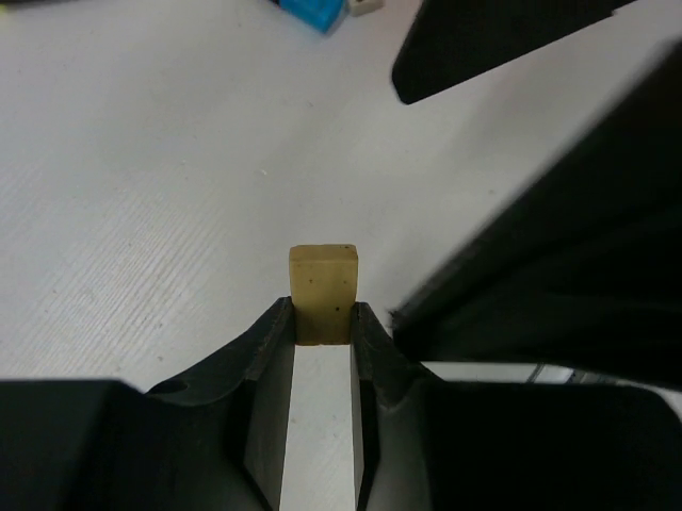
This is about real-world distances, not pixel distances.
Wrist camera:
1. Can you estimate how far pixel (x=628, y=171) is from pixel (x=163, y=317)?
25.1 cm
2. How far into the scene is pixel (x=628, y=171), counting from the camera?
4.3 cm
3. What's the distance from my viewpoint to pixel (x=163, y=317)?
25.1 cm
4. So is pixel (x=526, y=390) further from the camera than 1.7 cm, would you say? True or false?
True
